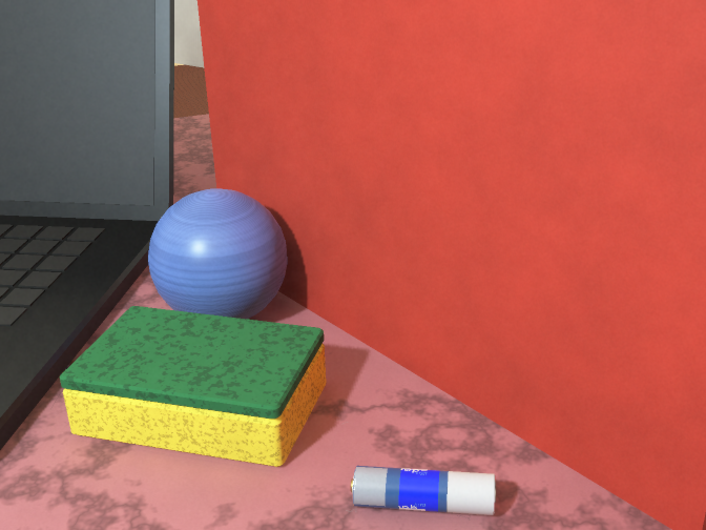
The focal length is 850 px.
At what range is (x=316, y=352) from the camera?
1.167 ft

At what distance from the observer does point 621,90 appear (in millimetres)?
255

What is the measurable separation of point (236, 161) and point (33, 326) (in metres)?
0.130

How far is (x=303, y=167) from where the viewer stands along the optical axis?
0.402 m

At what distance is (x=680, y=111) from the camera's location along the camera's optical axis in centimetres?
24.2

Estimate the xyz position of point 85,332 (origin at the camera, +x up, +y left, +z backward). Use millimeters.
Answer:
(-32, 127, -410)

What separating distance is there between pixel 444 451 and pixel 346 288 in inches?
4.03

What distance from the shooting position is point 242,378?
332 mm

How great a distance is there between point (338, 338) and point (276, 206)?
0.074m

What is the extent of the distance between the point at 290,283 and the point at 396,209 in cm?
10.6

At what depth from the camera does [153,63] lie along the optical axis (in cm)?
50.5

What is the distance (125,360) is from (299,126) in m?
0.131

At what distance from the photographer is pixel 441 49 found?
309 millimetres

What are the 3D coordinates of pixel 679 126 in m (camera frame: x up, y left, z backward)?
(0.040, -0.094, -0.244)

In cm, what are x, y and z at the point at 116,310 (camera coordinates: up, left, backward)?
(-2.4, 12.2, -44.2)

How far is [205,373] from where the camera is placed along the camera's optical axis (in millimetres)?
335

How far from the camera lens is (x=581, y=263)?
0.945ft
